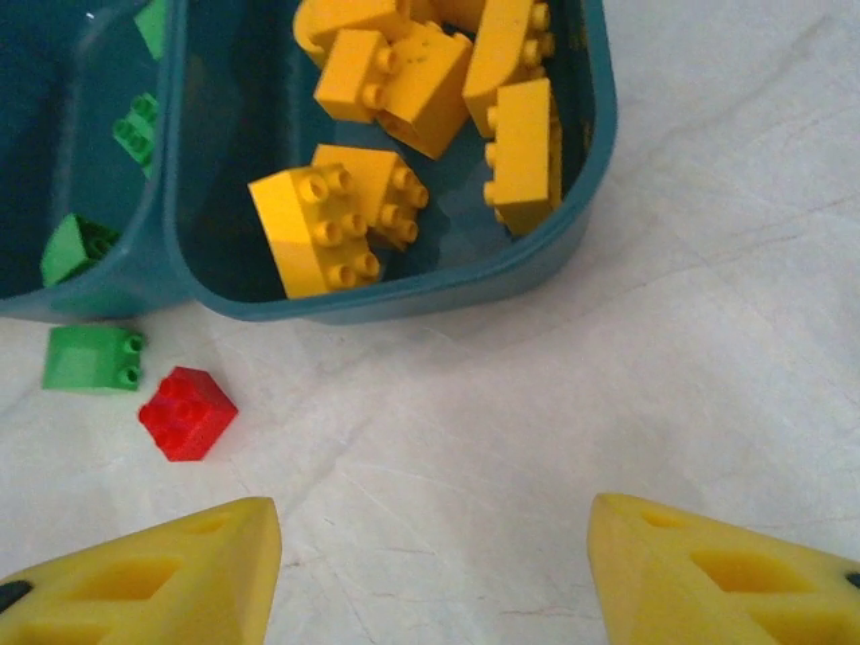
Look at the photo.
Align with the green lego: left or right?
Left!
What does the arm have to do, in the gripper's frame, to bring its fingertips to the yellow bin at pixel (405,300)?
Move 8 millimetres left, 4 millimetres up and 88 millimetres forward.
Along the approach direction, how far must the gripper still advance to reach the green lego?
About 158 millimetres.
